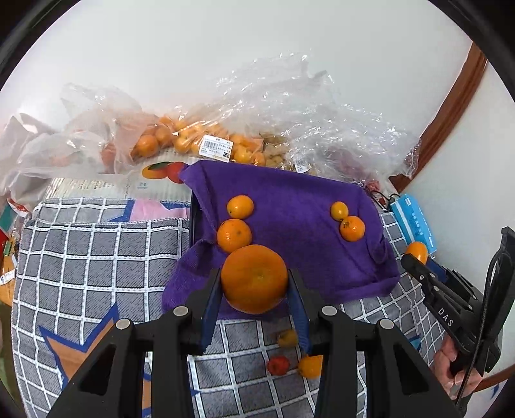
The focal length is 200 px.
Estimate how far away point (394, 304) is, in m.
0.26
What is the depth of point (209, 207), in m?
0.24
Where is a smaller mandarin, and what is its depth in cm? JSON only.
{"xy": [234, 235], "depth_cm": 22.1}
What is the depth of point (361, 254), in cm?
30.2
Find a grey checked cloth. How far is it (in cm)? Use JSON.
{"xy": [97, 251], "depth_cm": 18.7}
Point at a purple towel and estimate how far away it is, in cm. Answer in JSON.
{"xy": [290, 257], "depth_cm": 26.1}
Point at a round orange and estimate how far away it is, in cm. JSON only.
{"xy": [254, 278], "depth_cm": 10.2}
